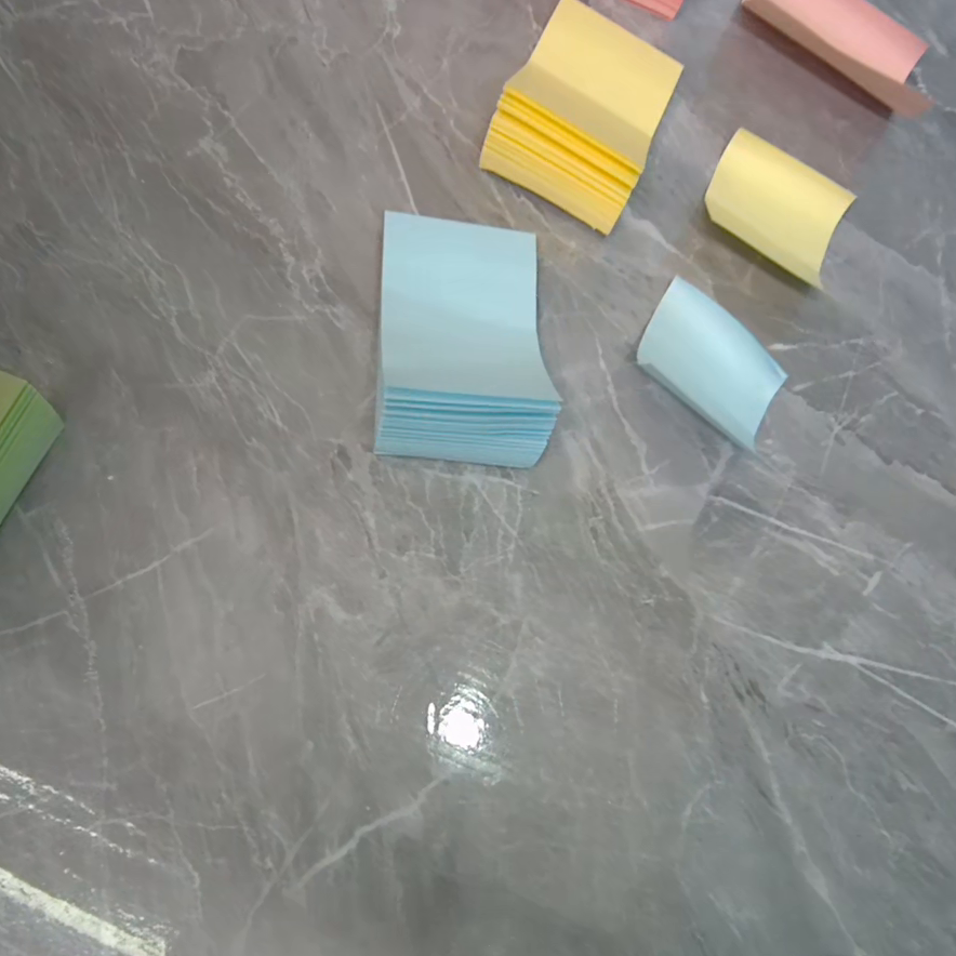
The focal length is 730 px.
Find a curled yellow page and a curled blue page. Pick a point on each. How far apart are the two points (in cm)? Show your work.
Curled yellow page: at (772, 198), depth ≈ 27.7 cm
Curled blue page: at (700, 350), depth ≈ 25.3 cm
Difference in the image plane ≈ 7.1 cm
Depth difference = 27.7 − 25.3 = 2.4 cm
Straight-line distance = √(difference in the image plane² + depth difference²) = √(7.1² + 2.4²) = 7.5 cm
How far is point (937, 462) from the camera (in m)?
0.272
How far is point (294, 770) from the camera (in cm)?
20.7
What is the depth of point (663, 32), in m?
0.288
